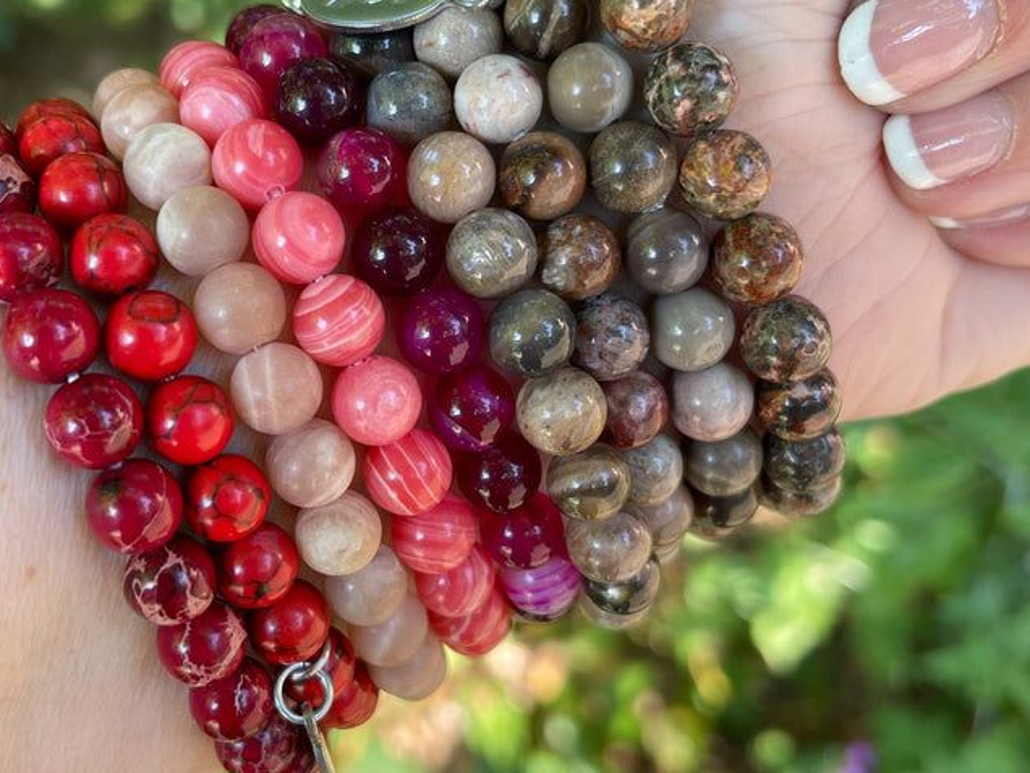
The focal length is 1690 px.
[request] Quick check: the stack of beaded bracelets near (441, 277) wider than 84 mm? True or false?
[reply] false
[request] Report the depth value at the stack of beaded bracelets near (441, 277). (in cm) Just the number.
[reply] 14.6
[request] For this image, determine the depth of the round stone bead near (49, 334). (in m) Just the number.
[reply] 0.131
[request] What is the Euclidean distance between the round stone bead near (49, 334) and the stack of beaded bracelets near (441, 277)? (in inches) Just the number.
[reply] 1.4
